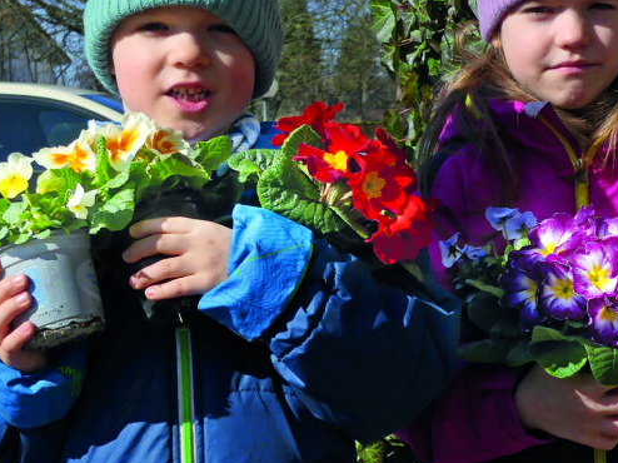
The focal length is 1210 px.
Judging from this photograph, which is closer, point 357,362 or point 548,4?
point 357,362

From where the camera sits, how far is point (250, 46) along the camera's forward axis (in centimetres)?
183

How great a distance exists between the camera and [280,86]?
2252cm

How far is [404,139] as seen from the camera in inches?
113

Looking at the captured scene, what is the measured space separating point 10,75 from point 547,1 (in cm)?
2397

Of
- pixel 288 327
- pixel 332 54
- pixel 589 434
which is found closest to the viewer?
pixel 288 327

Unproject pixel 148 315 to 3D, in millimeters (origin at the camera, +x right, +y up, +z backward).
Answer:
(-197, -104, -1515)

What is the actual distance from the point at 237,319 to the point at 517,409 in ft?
1.67

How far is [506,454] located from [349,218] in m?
0.54

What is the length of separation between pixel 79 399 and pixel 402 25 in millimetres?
1508

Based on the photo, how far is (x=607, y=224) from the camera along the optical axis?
167cm

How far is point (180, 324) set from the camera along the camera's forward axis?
5.09 feet

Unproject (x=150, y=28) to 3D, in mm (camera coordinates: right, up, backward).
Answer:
(-227, 294, -1780)

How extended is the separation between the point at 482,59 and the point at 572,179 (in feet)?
0.93

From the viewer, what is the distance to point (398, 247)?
152 cm

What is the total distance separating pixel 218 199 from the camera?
1.58 m

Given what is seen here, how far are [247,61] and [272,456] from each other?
1.98 ft

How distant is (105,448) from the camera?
154cm

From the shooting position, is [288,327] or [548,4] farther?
[548,4]

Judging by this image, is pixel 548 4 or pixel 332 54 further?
pixel 332 54

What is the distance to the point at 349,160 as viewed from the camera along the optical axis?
1.56 m

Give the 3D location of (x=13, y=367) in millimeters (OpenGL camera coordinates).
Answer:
(-359, -165, -1505)

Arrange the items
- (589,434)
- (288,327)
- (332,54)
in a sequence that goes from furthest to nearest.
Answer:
1. (332,54)
2. (589,434)
3. (288,327)
